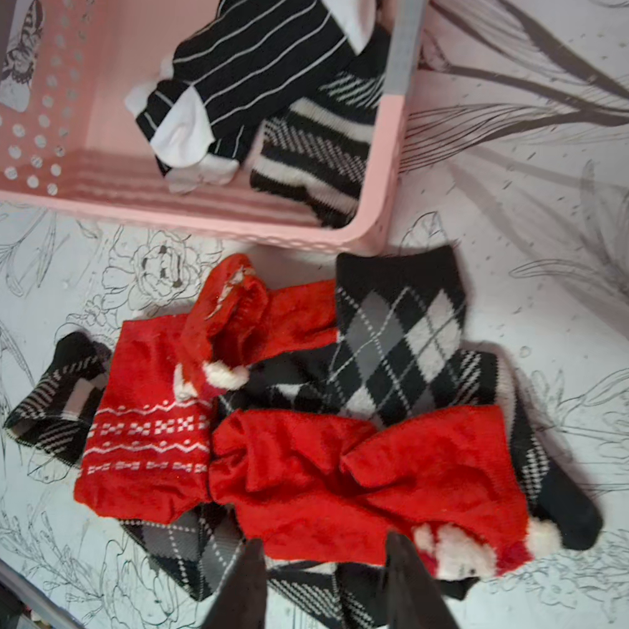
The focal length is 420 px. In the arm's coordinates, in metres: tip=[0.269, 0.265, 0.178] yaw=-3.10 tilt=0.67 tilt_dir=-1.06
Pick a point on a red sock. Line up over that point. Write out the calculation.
Red sock: pixel (360, 475)
Going straight down, the gripper lands at: (409, 460)
Offset right in the picture: about -0.024 m
Offset up in the picture: about -0.008 m
Picture right, in the arm's axes = (cos(yaw), sin(yaw)) = (cos(-3.10), sin(-3.10)) = (-0.999, -0.042)
Picture up, in the arm's axes = (-sin(yaw), cos(yaw)) = (0.042, -0.999)
Move = offset right * picture right + offset up * picture up = -0.024 * (-0.999, -0.042) + (-0.008) * (0.042, -0.999) = (0.024, 0.009) m
New position = tip + move = (0.269, 0.265) + (0.024, 0.009) = (0.293, 0.274) m
Length of the move = sqrt(0.024^2 + 0.009^2) = 0.026 m
Already lined up (within 0.02 m)? 0.026 >= 0.02, so no
